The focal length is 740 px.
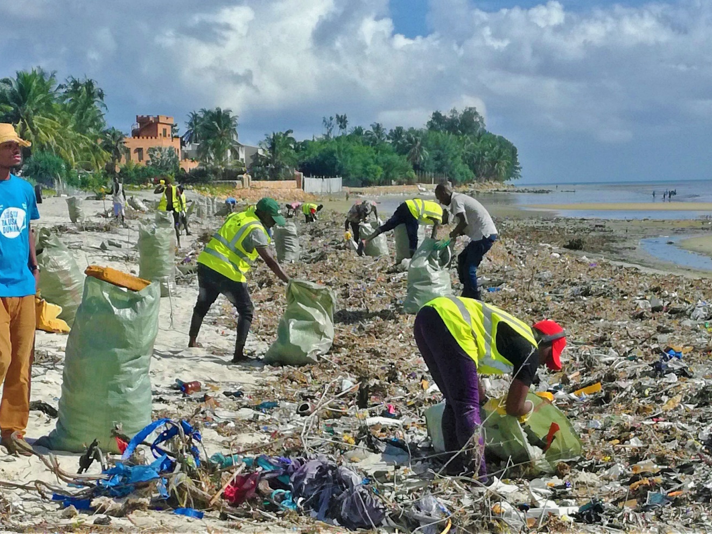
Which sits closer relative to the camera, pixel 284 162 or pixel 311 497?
pixel 311 497

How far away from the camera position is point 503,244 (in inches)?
659

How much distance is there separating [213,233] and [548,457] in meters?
14.7

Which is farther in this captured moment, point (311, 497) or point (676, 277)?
point (676, 277)

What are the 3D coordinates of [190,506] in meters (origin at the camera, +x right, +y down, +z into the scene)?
(-0.70, 1.01, 3.13)

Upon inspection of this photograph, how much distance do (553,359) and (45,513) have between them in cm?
235

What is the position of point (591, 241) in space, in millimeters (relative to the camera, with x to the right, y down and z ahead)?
(6829, -740, 21414)

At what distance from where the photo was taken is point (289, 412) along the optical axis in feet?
16.3

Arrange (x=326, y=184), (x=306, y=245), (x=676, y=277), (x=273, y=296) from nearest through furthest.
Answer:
(x=273, y=296)
(x=676, y=277)
(x=306, y=245)
(x=326, y=184)

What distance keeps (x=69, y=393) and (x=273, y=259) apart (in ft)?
8.45

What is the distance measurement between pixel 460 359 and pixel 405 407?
1.63 m

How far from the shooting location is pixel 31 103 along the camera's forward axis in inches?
1571

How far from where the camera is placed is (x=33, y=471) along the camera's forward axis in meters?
3.52

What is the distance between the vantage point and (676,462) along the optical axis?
389cm

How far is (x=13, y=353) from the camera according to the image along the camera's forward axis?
367 centimetres

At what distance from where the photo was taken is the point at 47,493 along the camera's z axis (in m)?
3.20

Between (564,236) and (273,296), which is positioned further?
(564,236)

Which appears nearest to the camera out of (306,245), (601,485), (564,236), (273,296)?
(601,485)

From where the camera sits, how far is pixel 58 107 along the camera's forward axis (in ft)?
147

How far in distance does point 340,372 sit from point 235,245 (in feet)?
4.42

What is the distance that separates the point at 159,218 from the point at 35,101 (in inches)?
1349

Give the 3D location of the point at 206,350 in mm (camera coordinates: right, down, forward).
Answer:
(-1379, 770, 6806)

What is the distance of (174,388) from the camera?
540cm
